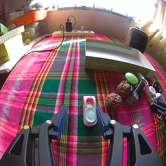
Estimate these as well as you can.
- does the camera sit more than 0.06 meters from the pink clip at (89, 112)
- yes
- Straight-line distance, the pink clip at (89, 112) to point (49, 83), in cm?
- Estimated: 10.8 centimeters.
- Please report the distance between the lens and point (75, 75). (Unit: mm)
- Depth: 178 millimeters.
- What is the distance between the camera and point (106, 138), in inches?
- Depth: 2.4 inches.
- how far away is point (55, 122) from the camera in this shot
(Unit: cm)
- Looks like 7.3 centimeters.
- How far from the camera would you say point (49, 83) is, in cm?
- About 16.0 centimeters from the camera.
